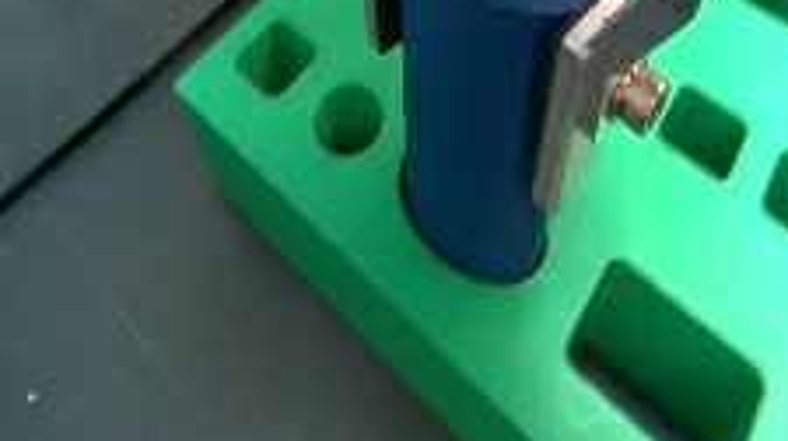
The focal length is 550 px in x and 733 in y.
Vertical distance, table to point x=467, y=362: 5 cm
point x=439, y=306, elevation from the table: 5 cm
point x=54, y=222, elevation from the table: 0 cm
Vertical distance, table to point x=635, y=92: 11 cm
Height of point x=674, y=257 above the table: 5 cm
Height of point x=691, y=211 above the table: 5 cm
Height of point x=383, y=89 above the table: 5 cm
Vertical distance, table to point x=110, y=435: 0 cm
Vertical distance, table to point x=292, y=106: 5 cm
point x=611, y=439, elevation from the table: 5 cm
